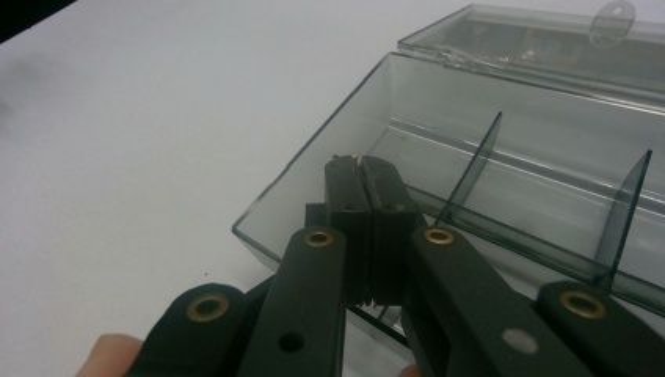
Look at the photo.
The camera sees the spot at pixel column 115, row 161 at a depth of 24.4 centimeters.
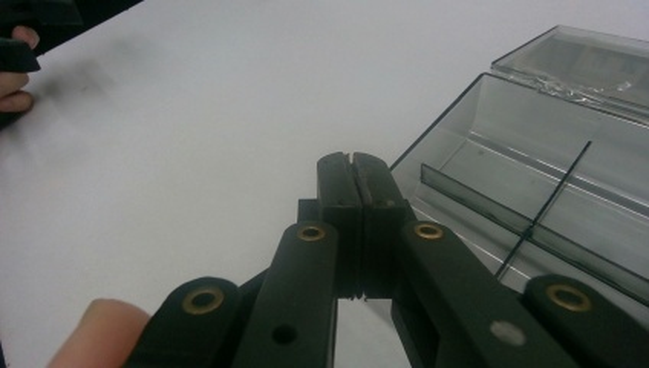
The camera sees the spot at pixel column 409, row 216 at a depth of 8.6 centimeters.
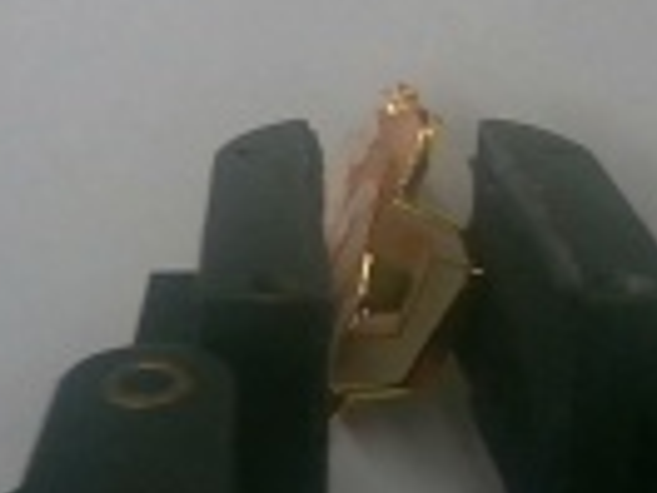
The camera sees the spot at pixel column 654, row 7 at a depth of 12.3 centimeters.
